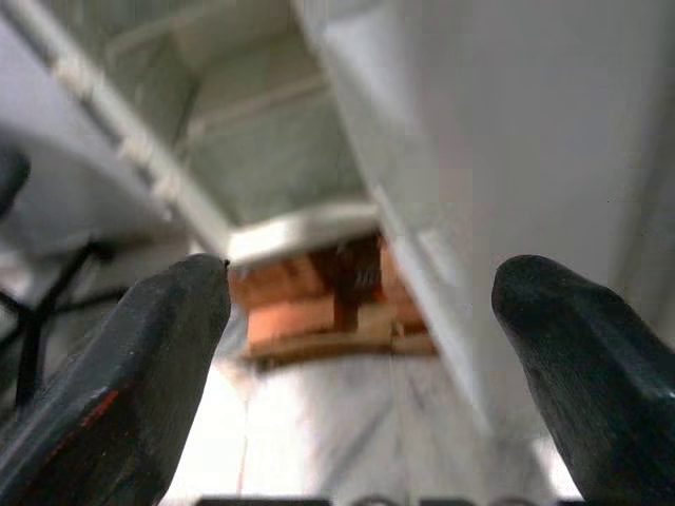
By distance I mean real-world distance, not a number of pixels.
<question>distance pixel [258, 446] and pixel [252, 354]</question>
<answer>7.4 inches</answer>
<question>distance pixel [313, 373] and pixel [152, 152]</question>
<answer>21.5 inches</answer>
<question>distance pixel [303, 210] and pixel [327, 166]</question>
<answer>4.4 inches</answer>
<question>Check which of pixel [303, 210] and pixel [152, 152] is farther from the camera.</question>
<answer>pixel [303, 210]</answer>
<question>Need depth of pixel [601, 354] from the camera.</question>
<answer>2.6 inches</answer>
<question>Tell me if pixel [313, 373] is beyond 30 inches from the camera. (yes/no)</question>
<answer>yes</answer>
